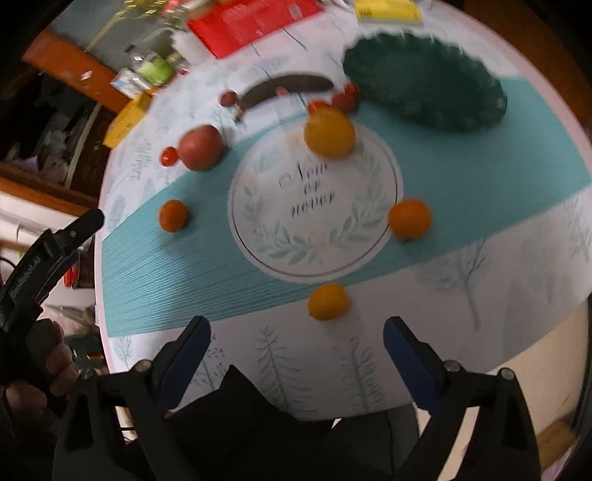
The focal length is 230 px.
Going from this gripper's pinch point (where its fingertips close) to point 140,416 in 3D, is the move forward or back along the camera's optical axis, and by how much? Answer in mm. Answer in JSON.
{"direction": "back", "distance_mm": 86}

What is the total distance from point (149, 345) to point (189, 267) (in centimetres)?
16.5

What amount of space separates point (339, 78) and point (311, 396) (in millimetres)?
407

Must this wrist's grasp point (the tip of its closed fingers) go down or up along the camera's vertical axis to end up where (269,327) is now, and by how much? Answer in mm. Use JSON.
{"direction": "down", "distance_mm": 40}

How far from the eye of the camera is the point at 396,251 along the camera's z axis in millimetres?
199

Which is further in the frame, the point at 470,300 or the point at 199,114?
the point at 199,114

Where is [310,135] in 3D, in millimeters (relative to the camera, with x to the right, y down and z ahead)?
(14, -117, 201)

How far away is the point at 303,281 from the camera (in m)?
0.23

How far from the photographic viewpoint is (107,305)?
35.7cm

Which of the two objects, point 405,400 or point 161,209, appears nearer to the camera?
point 405,400

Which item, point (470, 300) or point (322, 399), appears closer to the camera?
point (470, 300)

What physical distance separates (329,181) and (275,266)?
0.11 m

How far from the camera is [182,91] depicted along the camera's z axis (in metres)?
0.39

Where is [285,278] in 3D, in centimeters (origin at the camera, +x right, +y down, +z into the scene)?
(-1.1, 2.4, 23.1)

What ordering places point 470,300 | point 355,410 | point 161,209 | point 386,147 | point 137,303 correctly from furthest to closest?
point 137,303 → point 161,209 → point 386,147 → point 355,410 → point 470,300

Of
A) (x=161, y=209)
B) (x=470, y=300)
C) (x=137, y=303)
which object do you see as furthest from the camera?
(x=137, y=303)

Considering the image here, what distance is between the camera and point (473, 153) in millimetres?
179

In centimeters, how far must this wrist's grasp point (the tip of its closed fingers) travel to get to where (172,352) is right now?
7.4

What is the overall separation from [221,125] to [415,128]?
0.927 ft

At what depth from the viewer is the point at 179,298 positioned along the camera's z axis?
27.8 centimetres

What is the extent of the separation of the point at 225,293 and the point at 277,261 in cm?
7.5

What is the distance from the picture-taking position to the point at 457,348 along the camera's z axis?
164mm

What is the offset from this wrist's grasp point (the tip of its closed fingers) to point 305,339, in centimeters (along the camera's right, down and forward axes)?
(0.7, 4.8, 8.6)

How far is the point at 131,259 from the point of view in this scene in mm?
334

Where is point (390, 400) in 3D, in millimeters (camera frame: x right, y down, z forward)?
(94, 146, 177)

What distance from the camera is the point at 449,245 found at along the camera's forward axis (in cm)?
18.2

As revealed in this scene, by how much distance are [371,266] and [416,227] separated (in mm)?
58
